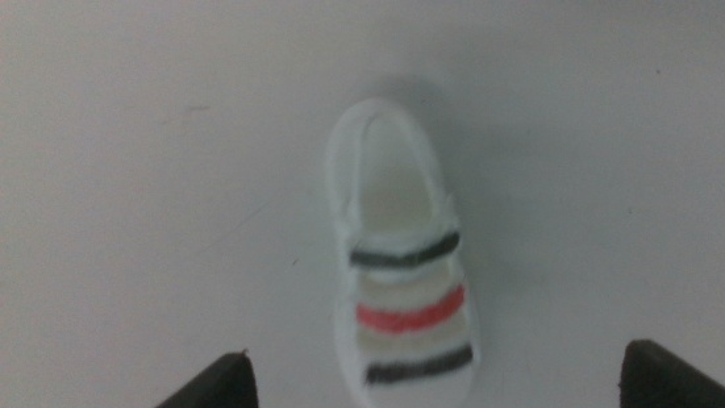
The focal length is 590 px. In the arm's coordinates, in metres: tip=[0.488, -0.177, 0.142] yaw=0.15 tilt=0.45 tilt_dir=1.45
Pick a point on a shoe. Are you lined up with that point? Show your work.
Shoe: pixel (400, 316)
Spot straight below the gripper: (399, 325)
Offset right in the image ≈ 0.001 m
Offset up in the image ≈ 0.004 m
Image right, in the arm's axes = (cos(yaw), sin(yaw)) = (cos(0.15), sin(0.15)) = (0.989, 0.149)
Image up, in the arm's axes = (-sin(yaw), cos(yaw)) = (-0.149, 0.989)
Move = offset right × image right + offset up × image up = 0.001 × (0.989, 0.149) + 0.004 × (-0.149, 0.989) = (0.000, 0.004) m
Target = tip + move = (0.488, -0.177) + (0.000, 0.004) = (0.488, -0.173) m
Distance to move = √(0.000² + 0.004²) = 0.004 m
Lined up (within 0.02 m)? 0.004 < 0.02, so yes
